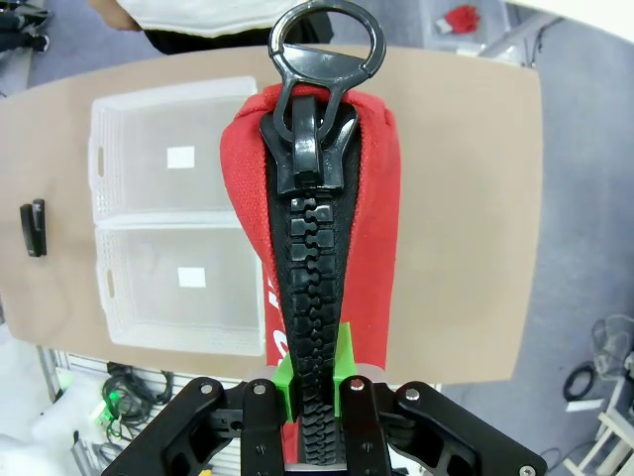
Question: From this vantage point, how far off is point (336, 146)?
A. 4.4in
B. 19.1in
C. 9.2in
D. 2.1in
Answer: A. 4.4in

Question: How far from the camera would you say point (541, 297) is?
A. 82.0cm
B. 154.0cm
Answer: B. 154.0cm

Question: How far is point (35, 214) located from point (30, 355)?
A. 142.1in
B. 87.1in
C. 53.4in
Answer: C. 53.4in

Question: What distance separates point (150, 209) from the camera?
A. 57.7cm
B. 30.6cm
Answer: A. 57.7cm

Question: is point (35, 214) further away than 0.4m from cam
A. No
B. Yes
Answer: B. Yes

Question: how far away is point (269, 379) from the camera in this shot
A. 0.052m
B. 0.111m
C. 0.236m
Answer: B. 0.111m

